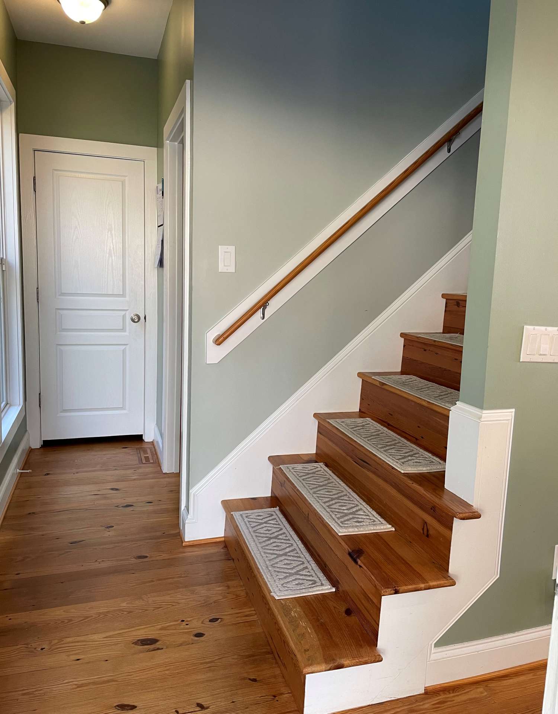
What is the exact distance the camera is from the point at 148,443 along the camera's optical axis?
12.8 feet

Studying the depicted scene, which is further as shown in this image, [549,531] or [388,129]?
[388,129]

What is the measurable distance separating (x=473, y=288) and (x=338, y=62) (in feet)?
4.63

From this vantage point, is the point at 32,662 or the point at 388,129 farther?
the point at 388,129

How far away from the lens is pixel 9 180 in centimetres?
320

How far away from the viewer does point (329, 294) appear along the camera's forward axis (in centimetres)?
252

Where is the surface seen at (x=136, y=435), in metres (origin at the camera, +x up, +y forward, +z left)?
(-0.60, 4.00, 1.09)

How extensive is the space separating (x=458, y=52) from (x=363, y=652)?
2638mm

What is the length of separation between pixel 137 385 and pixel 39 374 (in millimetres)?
677

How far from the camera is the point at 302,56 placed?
2320mm

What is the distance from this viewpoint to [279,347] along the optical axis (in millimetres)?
2480

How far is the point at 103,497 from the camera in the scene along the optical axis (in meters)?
2.92

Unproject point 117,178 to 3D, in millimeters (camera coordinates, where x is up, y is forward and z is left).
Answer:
(1261, 3676, 1138)

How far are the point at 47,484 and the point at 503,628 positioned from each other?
249 cm

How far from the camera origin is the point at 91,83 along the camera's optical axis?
11.6ft

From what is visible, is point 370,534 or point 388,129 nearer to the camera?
point 370,534

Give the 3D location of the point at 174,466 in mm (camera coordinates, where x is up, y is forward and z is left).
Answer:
(-702, 3348, 670)

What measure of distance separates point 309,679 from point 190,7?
8.56 ft

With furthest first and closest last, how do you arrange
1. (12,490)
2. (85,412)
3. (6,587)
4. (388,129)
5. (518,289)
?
(85,412), (12,490), (388,129), (6,587), (518,289)

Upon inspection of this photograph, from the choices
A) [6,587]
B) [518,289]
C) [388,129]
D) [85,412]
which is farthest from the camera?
[85,412]

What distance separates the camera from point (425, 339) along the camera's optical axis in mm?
2461

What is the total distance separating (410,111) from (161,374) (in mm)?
2267

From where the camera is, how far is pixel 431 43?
2.49 meters
